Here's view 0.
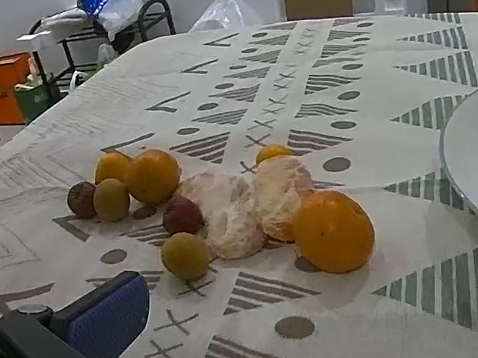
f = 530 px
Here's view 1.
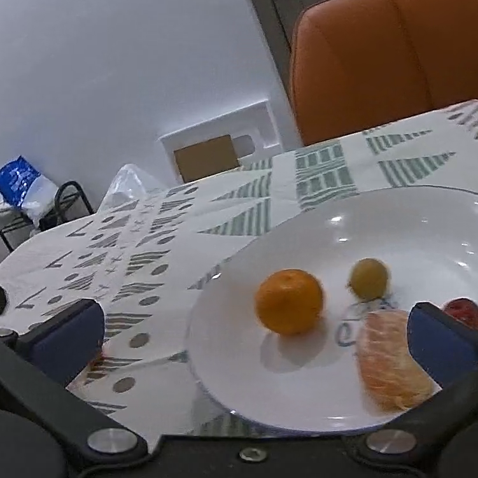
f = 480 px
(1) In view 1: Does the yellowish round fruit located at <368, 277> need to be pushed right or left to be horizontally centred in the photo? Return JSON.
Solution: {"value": "left"}
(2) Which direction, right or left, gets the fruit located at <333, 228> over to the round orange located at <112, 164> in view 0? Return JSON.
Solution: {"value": "left"}
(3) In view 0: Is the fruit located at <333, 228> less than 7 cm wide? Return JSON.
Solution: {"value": true}
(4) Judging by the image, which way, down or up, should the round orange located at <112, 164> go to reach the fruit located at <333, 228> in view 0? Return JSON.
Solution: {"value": "down"}
